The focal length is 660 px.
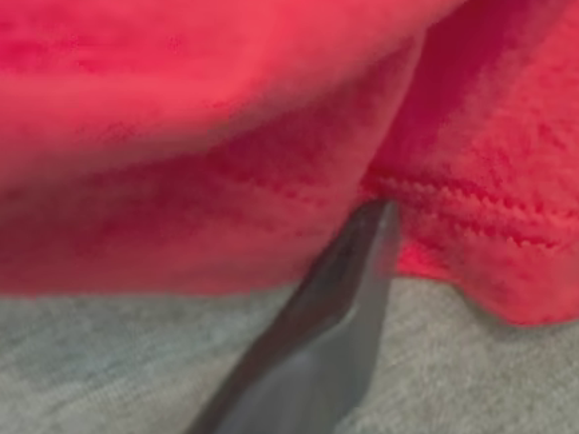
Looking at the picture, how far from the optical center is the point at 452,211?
0.102m

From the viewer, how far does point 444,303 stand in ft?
0.338

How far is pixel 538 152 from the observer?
98mm

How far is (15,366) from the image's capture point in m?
0.101

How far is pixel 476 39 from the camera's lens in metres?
0.101

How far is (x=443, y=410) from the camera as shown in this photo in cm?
9.9

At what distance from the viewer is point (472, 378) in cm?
10.0

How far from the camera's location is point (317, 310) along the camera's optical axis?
8.5 cm

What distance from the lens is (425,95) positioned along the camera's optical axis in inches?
4.10

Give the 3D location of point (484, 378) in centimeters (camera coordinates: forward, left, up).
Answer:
(10.0, -3.0, -2.6)
